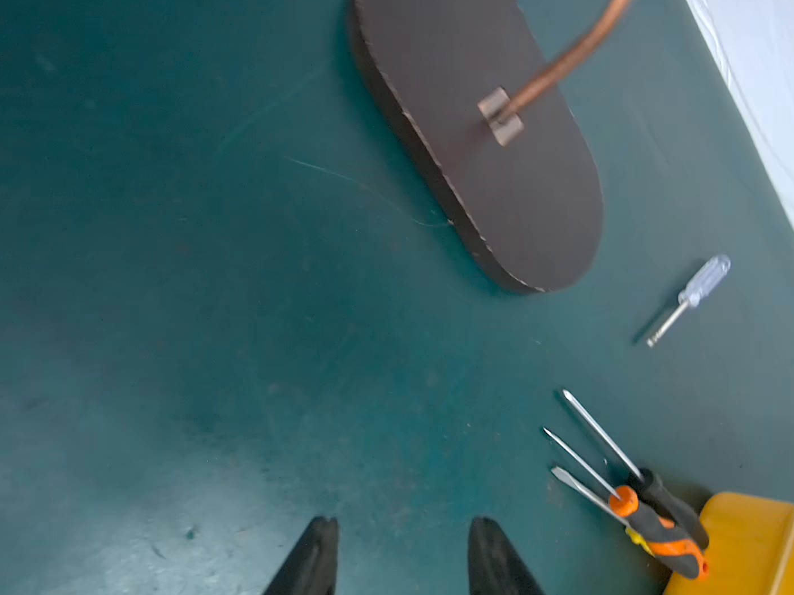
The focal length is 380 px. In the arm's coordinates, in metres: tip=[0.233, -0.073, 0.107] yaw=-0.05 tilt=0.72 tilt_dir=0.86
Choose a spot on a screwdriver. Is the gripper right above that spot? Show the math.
Screwdriver: pixel (702, 283)
Going straight down, the gripper lands at: (307, 455)
Error right in the picture ≈ 0.348 m
Error up in the picture ≈ 0.107 m
Picture right, in the arm's axes = (cos(yaw), sin(yaw)) = (cos(-0.05), sin(-0.05)) = (0.999, -0.050)
Picture up, in the arm's axes = (-sin(yaw), cos(yaw)) = (0.050, 0.999)
Move = error right × picture right + error up × picture up = 0.348 × (0.999, -0.050) + 0.107 × (0.050, 0.999) = (0.353, 0.089) m
Goal = tip + move = (0.233, -0.073) + (0.353, 0.089) = (0.586, 0.016) m
Length of the move = √(0.353² + 0.089²) = 0.364 m
Lined up (within 0.02 m)? 0.364 ≥ 0.02, so no
